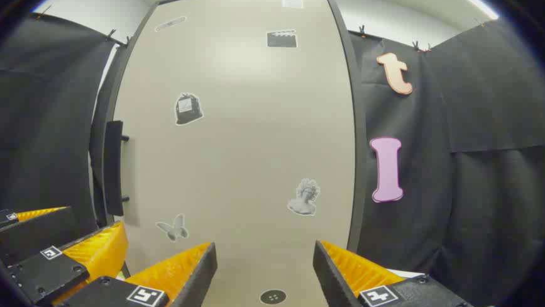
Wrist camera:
I'd like the distance from the camera to point (335,220). Measure in metres. -> approx. 0.249 meters
Estimate the distance from the camera to the bust at (305,197). Measure in metres. -> approx. 0.250 meters
Of point (184,194) and point (381,240), which sits deeper in the scene? -> point (381,240)
Where along the depth axis is point (273,41), counting from the camera, in metres? -> approx. 0.268 meters
How much distance separates the camera from point (292,229), in metres? -> approx. 0.247 meters
What depth does the camera see point (181,231) at, in metres? -> approx. 0.243 meters
How much distance lies between point (262,135) and the bust at (305,197), point to point, in metres? -> approx. 0.105 meters
